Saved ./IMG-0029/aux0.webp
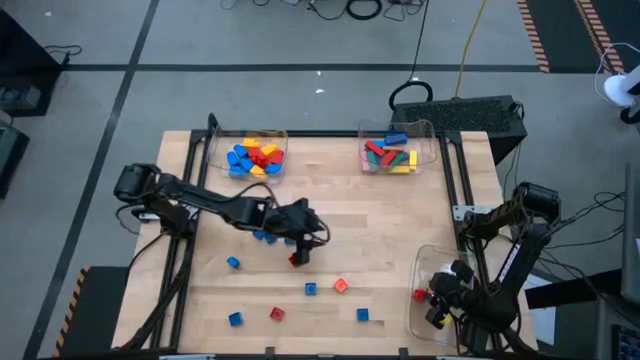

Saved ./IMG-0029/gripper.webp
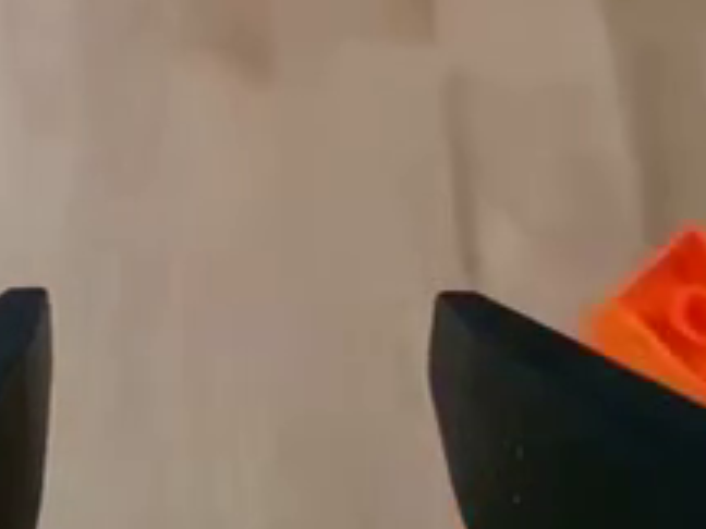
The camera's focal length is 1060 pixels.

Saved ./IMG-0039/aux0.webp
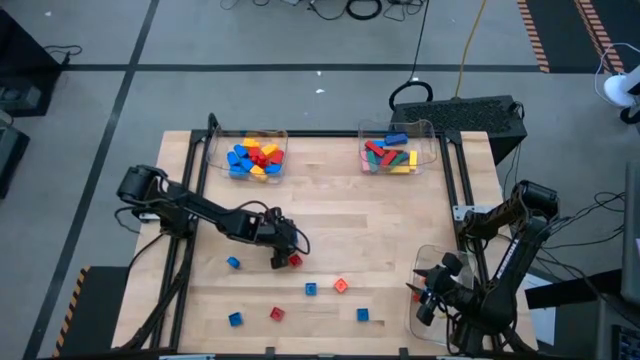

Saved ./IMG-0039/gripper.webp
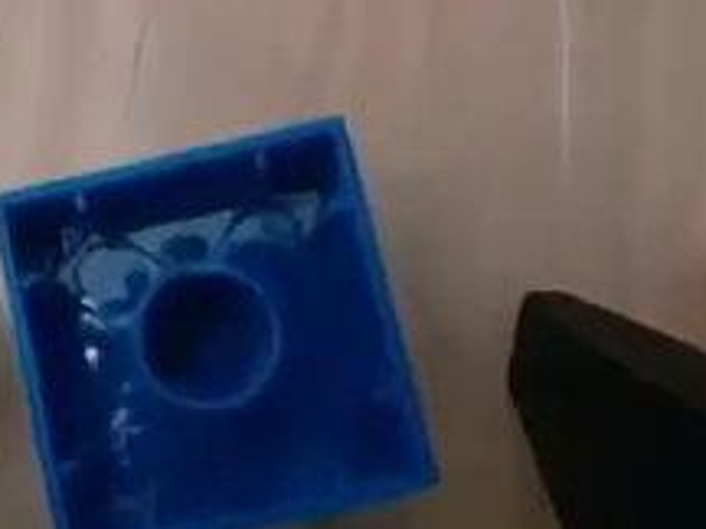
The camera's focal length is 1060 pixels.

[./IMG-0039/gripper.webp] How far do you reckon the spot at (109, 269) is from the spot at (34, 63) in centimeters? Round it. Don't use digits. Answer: Three centimetres.
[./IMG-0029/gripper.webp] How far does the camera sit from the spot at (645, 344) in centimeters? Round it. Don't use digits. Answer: Twenty-four centimetres.
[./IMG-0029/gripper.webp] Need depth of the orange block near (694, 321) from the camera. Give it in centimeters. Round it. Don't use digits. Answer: Twenty-five centimetres.
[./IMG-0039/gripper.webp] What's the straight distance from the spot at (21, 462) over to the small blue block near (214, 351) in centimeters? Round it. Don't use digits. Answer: Three centimetres.
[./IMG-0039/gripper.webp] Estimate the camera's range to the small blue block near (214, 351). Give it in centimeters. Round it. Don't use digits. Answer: Nine centimetres.
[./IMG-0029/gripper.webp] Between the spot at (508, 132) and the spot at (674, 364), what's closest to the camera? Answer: The spot at (674, 364).
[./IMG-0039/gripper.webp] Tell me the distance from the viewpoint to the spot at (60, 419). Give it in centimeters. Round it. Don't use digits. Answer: Nine centimetres.
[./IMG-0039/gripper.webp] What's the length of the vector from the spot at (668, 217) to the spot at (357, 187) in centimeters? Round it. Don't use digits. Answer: Four centimetres.
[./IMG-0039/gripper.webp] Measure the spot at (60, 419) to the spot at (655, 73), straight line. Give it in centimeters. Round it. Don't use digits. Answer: Seven centimetres.
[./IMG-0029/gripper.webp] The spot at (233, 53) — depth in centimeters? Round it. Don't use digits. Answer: Twenty-seven centimetres.
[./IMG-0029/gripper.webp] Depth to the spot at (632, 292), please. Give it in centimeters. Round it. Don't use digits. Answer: Twenty-five centimetres.
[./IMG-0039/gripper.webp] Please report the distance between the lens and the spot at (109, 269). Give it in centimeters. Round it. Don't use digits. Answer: Ten centimetres.
